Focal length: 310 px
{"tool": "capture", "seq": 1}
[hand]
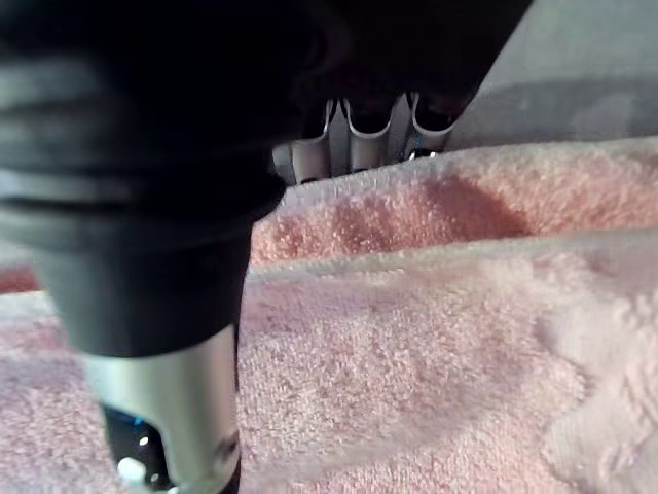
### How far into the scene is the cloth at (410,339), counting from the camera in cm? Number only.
11.4

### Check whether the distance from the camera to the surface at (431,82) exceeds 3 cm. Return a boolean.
true

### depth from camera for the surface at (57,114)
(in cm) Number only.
3.4

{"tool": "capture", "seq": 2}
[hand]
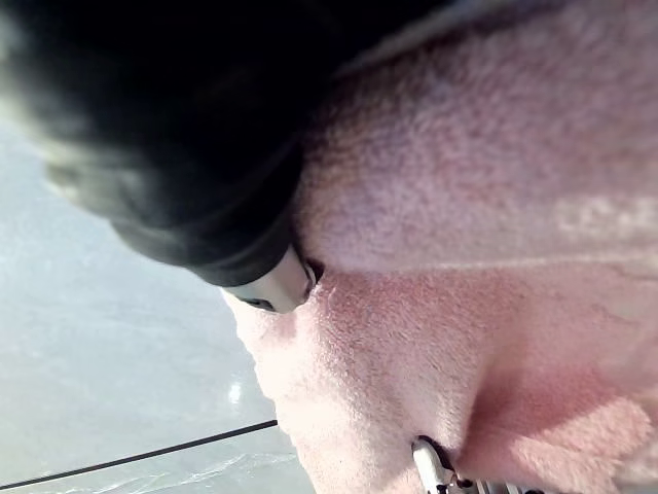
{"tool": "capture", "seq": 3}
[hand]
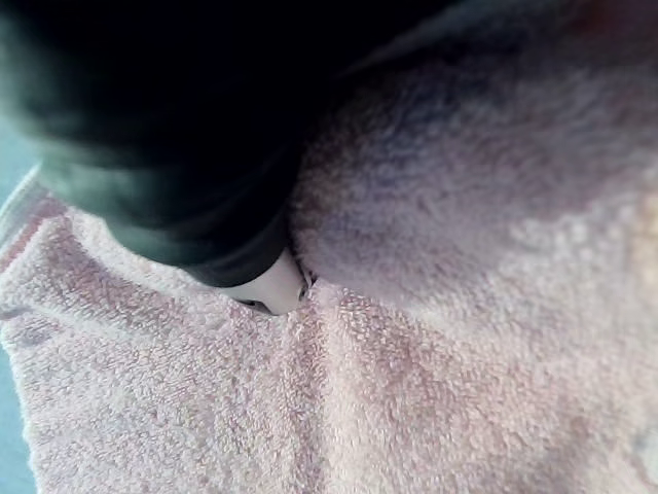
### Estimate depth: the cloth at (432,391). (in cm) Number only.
9.8

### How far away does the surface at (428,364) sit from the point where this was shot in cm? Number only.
9.9

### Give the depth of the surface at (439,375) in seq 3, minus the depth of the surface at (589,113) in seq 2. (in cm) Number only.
3.1

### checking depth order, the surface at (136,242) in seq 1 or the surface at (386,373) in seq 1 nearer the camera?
surface at (136,242) in seq 1

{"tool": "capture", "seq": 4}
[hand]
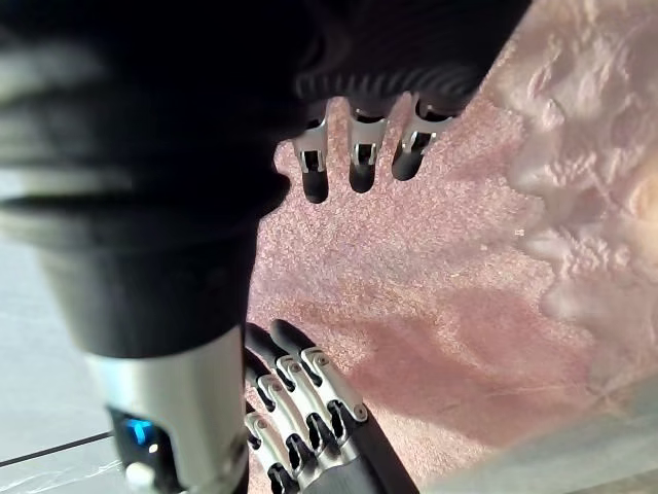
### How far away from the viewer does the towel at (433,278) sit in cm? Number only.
24.6

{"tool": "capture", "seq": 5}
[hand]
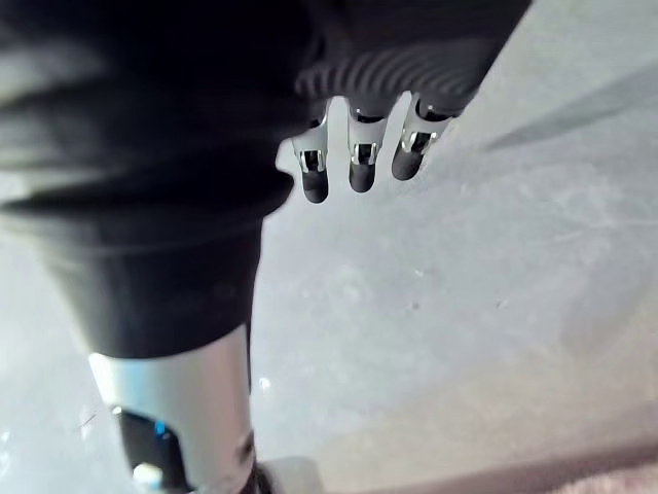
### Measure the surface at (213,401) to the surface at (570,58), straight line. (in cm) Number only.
23.2

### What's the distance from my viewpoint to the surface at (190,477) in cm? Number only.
7.6

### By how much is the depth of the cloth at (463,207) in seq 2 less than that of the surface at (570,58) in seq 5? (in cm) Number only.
7.8

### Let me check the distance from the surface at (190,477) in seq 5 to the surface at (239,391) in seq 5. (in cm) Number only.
2.3

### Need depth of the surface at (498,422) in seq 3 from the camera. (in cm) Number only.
9.7

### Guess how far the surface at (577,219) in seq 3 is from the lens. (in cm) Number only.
6.4

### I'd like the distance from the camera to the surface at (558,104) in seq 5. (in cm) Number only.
16.0

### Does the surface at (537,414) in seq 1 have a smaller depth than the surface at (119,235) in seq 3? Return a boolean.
false

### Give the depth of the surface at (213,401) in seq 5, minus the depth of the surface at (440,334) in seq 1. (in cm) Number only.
-4.3

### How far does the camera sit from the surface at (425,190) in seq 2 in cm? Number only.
8.6

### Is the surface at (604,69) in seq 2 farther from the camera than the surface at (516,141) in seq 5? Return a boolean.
false

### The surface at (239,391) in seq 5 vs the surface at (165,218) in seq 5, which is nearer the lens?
surface at (165,218) in seq 5

